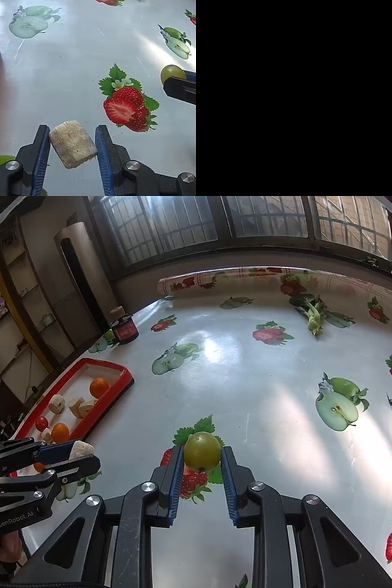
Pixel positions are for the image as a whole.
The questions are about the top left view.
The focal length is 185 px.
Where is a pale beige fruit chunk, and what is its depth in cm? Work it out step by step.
Location: (73, 144)
Edge pixels: (56, 152), (88, 134)
Size in the image = √((88 - 56)² + (152 - 134)²) = 37 px
True size ≈ 2.2 cm
Distance from the camera = focal length × true size / size in the image = 185 × 2.2 / 37 = 11.0 cm
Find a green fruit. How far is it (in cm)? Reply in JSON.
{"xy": [173, 72], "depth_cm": 15.6}
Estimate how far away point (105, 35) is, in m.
0.282
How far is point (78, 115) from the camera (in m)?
0.196
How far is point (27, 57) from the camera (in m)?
0.235
